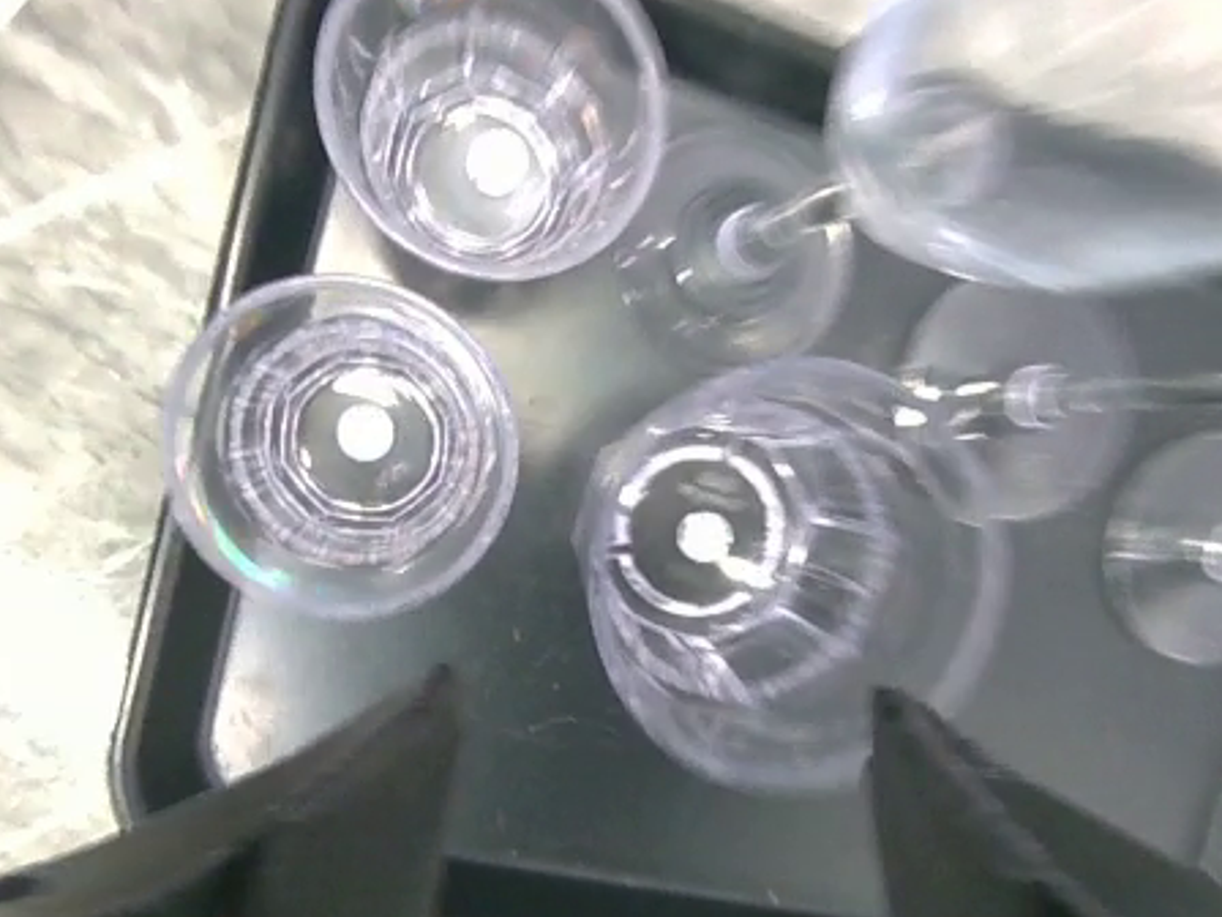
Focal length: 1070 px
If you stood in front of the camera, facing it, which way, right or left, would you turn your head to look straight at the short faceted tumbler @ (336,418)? right
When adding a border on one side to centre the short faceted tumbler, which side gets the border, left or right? left
